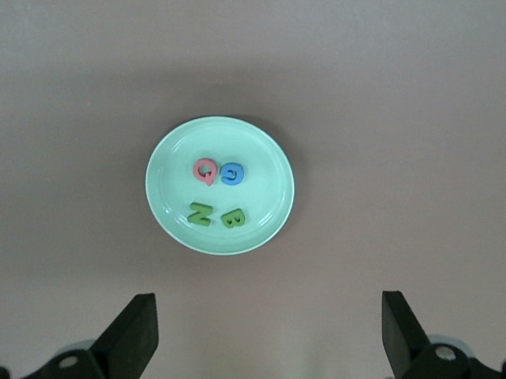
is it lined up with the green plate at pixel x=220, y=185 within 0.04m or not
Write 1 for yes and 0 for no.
0
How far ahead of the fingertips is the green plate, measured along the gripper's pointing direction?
0.368m
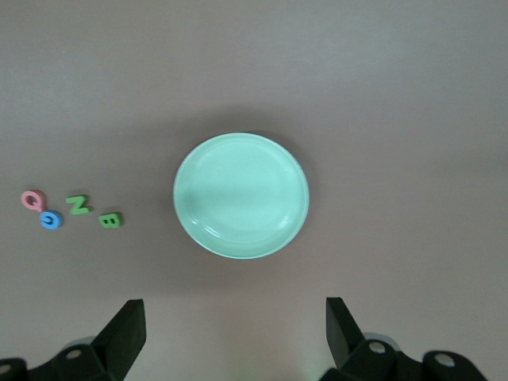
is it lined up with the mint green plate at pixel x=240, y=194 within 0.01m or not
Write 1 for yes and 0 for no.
0
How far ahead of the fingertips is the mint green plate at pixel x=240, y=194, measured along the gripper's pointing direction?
0.314m
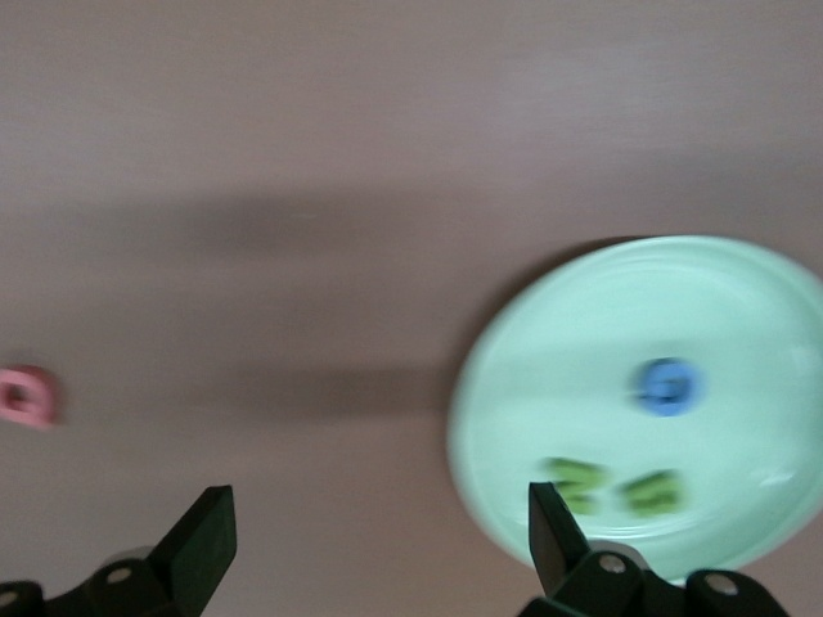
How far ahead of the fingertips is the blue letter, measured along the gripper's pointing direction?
0.100m
